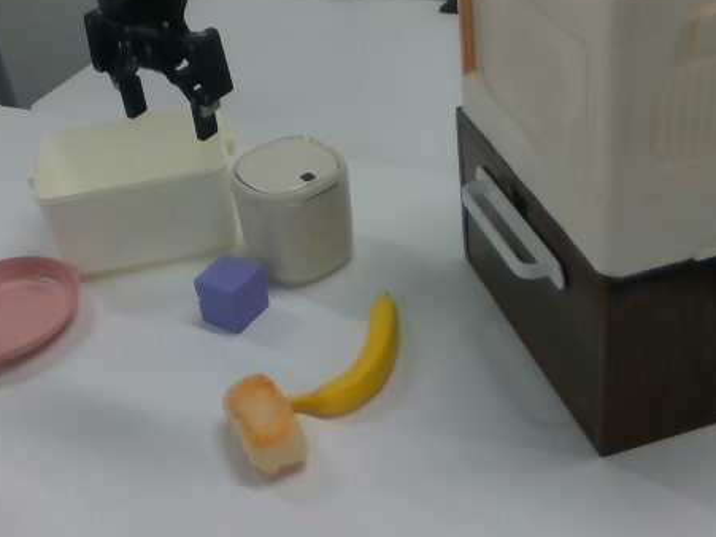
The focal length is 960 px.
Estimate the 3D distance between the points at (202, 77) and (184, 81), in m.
0.02
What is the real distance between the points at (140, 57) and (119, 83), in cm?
5.6
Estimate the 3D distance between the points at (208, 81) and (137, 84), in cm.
12.3
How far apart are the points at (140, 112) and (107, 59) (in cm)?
5.8
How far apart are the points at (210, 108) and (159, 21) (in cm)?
9.1
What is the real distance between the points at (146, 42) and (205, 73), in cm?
6.3
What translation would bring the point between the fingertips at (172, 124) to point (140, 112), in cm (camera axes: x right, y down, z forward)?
-3.4, -1.4, 2.4
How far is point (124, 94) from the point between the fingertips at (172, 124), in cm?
5.3
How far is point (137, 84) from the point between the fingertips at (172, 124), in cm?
5.3
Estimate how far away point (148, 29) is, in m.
0.82
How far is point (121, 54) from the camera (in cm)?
85.2
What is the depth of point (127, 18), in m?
0.79
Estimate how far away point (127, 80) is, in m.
0.89
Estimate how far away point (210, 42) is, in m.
0.80
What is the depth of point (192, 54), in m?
0.80
